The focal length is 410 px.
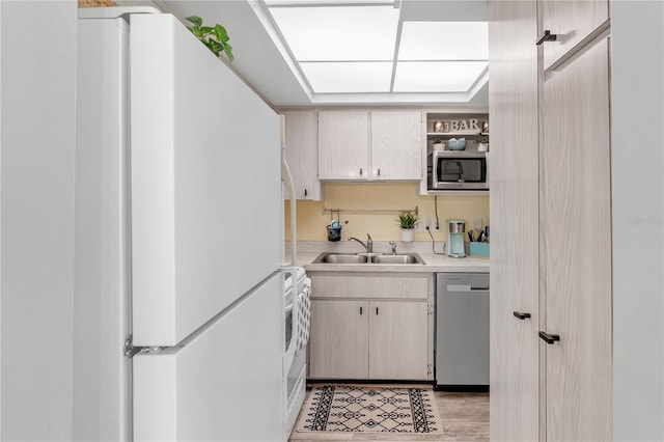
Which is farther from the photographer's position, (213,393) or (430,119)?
(430,119)

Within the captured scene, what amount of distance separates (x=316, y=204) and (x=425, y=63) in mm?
1617

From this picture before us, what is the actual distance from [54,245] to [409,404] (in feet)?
9.28

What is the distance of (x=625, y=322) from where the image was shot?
0.35m

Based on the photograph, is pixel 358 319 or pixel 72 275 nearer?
pixel 72 275

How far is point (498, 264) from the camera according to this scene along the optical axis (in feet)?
5.46

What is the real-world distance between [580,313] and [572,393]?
8.8 inches

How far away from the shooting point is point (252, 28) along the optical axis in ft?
6.60

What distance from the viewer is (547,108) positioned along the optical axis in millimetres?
1225

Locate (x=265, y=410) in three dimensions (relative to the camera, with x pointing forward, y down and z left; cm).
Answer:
(114, 52, 18)

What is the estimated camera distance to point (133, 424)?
619 millimetres

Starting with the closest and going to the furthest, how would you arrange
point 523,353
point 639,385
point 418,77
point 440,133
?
point 639,385
point 523,353
point 418,77
point 440,133

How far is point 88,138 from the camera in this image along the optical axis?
0.60 meters

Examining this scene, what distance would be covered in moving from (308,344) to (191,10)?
234 cm

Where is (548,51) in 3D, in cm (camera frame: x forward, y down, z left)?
(121, -49, -63)

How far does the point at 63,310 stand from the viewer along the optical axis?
456 mm

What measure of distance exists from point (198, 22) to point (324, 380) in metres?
2.78

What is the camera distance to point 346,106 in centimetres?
351

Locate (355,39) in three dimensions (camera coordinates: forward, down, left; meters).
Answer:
(2.27, -0.99, -0.13)

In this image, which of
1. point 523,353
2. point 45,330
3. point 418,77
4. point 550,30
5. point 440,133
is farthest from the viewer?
point 440,133

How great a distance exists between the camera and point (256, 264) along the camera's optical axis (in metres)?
1.05

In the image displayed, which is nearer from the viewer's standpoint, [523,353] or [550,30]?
[550,30]

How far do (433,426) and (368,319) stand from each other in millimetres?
871
